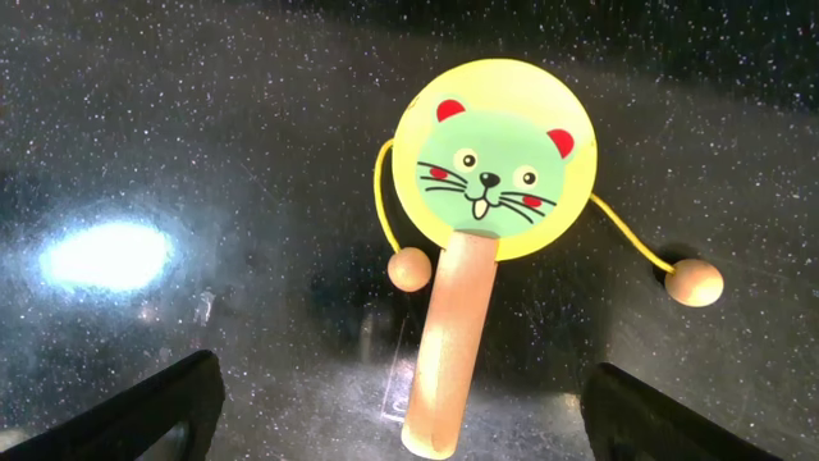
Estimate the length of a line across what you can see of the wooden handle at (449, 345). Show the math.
Real size ≈ 1.4 cm
Edges: (422, 339), (478, 352)
Size in the image = √((478 − 422)² + (352 − 339)²) = 57 px
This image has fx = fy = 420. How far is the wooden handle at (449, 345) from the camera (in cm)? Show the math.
Depth = focal length × real size / size in the image = 420 × 1.4 / 57 = 10.3 cm
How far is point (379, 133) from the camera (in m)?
0.12
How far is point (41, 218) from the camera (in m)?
0.13
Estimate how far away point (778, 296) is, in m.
0.11
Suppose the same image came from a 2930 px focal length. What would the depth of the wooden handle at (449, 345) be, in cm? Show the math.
Depth = focal length × real size / size in the image = 2930 × 1.4 / 57 = 72.0 cm
